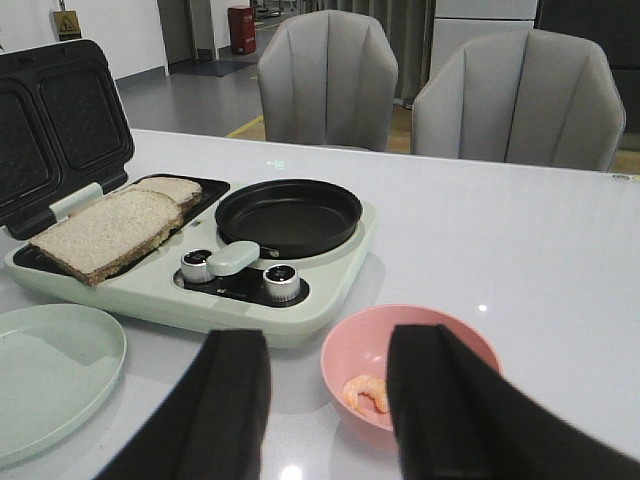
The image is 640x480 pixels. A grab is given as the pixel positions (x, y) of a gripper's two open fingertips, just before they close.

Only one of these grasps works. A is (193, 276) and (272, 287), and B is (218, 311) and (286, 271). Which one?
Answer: A

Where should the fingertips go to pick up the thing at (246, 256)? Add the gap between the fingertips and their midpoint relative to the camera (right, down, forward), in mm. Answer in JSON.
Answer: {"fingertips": [[210, 277], [262, 280]], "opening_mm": 48, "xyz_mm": [-73, 45, 445]}

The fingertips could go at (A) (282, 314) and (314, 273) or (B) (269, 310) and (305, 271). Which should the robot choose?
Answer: B

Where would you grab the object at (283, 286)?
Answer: [[262, 312], [300, 267]]

